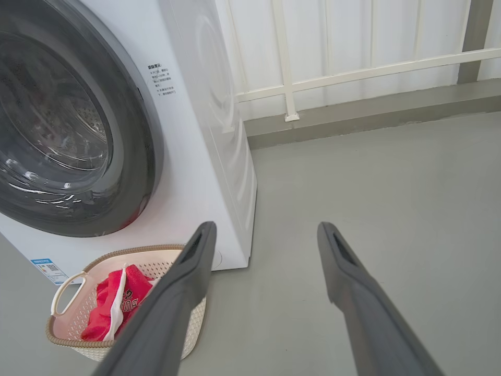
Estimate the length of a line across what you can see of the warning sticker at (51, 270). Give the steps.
Actual span ≈ 9.7 cm
Edge pixels: (39, 259), (63, 282)
Span in the image = sqrt((63 - 39)^2 + (282 - 259)^2) = 33 px
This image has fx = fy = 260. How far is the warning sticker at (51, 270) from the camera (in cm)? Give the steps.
Depth = focal length * actual span / span in the image = 260 * 9.7 / 33 = 76.4 cm
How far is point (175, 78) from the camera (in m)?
0.407
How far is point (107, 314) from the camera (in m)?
0.492
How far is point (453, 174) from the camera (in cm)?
85.3
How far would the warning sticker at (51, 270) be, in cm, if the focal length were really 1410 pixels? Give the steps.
Depth = focal length * actual span / span in the image = 1410 * 9.7 / 33 = 414.5 cm
